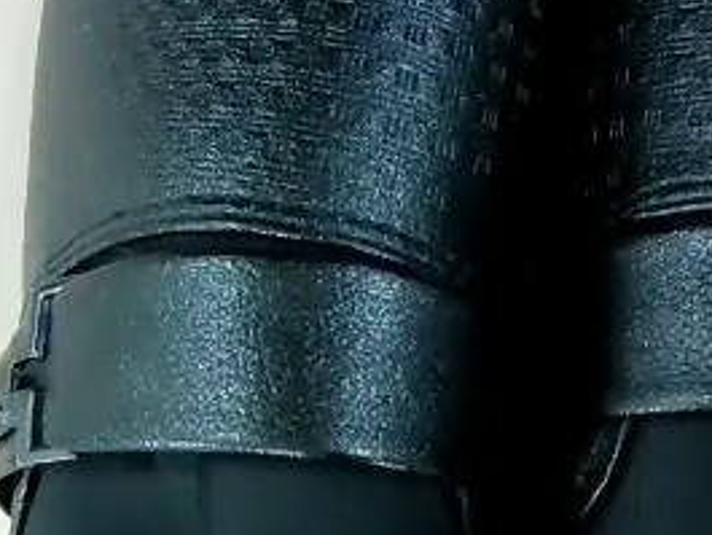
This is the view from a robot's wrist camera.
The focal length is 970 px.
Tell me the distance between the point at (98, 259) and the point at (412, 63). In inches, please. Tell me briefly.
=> The distance separating the point at (98, 259) and the point at (412, 63) is roughly 1.7 in.
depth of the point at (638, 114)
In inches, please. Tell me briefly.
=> The point at (638, 114) appears at a camera distance of 4.1 in.
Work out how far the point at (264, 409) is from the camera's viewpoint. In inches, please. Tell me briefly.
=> The range from the camera to the point at (264, 409) is 3.7 in.
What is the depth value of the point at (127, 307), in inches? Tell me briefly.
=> The point at (127, 307) sits 4.1 in from the camera.
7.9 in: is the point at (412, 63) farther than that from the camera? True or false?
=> false
